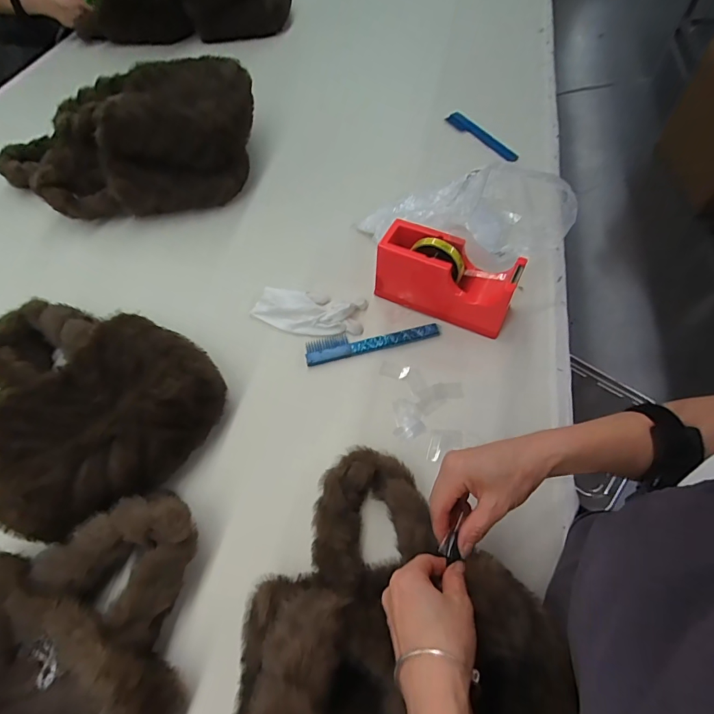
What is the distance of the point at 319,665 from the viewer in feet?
0.954

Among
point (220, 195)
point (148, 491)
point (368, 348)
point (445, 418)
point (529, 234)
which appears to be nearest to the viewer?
point (148, 491)

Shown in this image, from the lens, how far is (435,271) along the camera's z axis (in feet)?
1.852

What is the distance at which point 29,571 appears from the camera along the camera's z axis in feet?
1.365

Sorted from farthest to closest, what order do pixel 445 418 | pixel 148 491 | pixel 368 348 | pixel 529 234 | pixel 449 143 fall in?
1. pixel 449 143
2. pixel 529 234
3. pixel 368 348
4. pixel 445 418
5. pixel 148 491

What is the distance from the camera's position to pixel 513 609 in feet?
1.028

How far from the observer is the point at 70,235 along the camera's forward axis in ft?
2.509

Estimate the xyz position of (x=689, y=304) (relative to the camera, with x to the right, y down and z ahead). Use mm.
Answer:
(1327, -201, 1646)

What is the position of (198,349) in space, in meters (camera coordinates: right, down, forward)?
(-0.219, -0.008, 0.566)

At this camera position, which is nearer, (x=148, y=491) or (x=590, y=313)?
(x=148, y=491)

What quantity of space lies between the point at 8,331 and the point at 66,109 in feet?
1.424

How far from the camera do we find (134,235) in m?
0.777

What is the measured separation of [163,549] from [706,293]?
2.053 meters

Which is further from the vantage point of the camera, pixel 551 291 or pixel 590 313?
pixel 590 313

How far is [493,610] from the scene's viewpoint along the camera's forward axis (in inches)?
12.19

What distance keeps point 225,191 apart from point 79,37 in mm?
844

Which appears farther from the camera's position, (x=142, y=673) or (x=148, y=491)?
(x=148, y=491)

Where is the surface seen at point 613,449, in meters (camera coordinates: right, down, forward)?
(0.218, 0.080, 0.344)

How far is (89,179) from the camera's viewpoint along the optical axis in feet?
2.559

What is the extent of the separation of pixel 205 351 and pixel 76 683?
0.374 m

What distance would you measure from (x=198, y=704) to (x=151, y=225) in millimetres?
743

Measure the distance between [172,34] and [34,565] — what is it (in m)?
1.273

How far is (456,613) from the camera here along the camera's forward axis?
28.3cm
